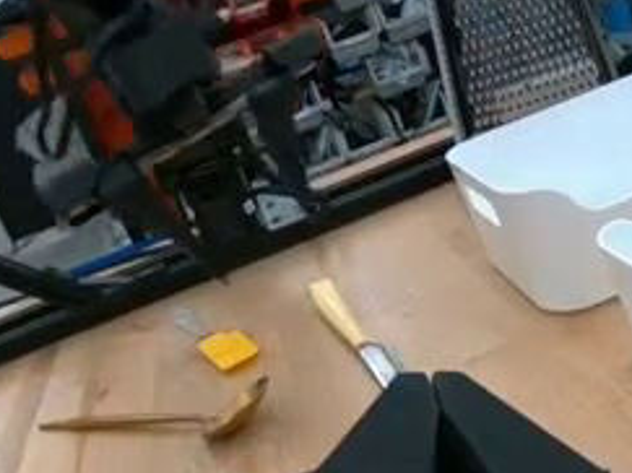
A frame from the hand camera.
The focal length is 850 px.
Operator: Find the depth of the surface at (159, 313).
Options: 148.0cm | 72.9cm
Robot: 72.9cm
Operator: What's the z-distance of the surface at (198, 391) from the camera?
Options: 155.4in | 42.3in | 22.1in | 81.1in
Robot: 22.1in
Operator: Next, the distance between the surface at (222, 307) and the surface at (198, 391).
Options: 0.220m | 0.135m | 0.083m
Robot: 0.135m
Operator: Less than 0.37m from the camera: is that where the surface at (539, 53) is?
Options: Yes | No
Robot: No
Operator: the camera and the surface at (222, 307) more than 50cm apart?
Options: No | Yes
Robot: Yes
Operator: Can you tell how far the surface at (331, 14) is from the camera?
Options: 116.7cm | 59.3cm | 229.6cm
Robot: 229.6cm
